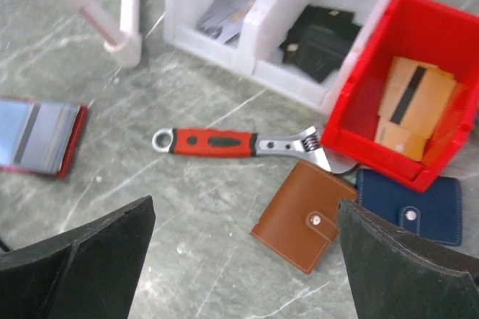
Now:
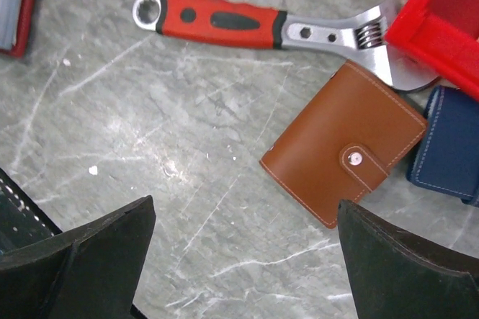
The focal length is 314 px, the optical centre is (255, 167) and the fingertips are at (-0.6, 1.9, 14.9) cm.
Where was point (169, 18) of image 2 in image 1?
[179, 143]
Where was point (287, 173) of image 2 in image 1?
[272, 237]
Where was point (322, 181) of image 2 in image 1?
[297, 240]
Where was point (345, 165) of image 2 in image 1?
[310, 226]
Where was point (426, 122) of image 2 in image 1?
[357, 191]
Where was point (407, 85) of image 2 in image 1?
[340, 170]
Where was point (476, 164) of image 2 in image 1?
[392, 213]
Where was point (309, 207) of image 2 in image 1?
[291, 260]
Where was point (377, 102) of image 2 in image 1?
[323, 182]
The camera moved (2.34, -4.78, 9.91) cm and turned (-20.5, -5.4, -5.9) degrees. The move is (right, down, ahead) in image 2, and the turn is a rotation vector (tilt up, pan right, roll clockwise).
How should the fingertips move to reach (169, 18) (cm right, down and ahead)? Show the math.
In image 1: (179, 143)
Lens distortion: small
Corrected for the turn = (179, 143) rotated by (20.5, 5.4, 5.9) degrees = (213, 16)
Parallax in x = 213 - 169 = 44 px
Pixels from centre = 213 - 255 = -42 px
Depth = (focal length · move right - pixels from centre · move ahead) / parallax = (314 · 2.34 - (-42) · 9.91) / 44 = (734.76 - (-416.22)) / 44 = 1150.98 / 44 = 26.2 cm
Right of the camera = (x - centre x) · depth / focal length = (169 - 255) · 26.2 / 314 = -7.2 cm
Down from the camera = (y - centre y) · depth / focal length = (18 - 167) · 26.2 / 314 = -12.4 cm
Offset = (right, down, depth) - fingertips = (-7.2, -12.4, 26.2) - (-0.6, 1.9, 14.9) = (-6.6, -14.3, 11.3) cm
Between the fingers? no
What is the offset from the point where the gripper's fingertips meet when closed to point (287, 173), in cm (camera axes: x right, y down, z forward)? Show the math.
In image 1: (272, 237)
Lens distortion: small
Corrected for the turn = (272, 237) rotated by (20.5, 5.4, 5.9) degrees = (300, 126)
Parallax in y = 126 - 173 = -47 px
Pixels from centre = 126 - 167 = -41 px
Depth = (focal length · move down - pixels from centre · move ahead) / parallax = (314 · (-4.78) - (-41) · 9.91) / (-47) = (-1500.92 - (-406.31)) / (-47) = -1094.61 / (-47) = 23.3 cm
Right of the camera = (x - centre x) · depth / focal length = (287 - 255) · 23.3 / 314 = 2.4 cm
Down from the camera = (y - centre y) · depth / focal length = (173 - 167) · 23.3 / 314 = 0.4 cm
Offset = (right, down, depth) - fingertips = (2.4, 0.4, 23.3) - (-0.6, 1.9, 14.9) = (3.0, -1.5, 8.4) cm
Between the fingers? no
